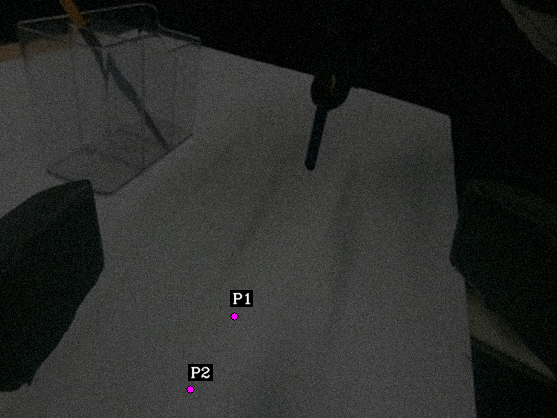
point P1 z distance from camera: 20 centimetres
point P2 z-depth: 17 centimetres
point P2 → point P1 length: 5 centimetres
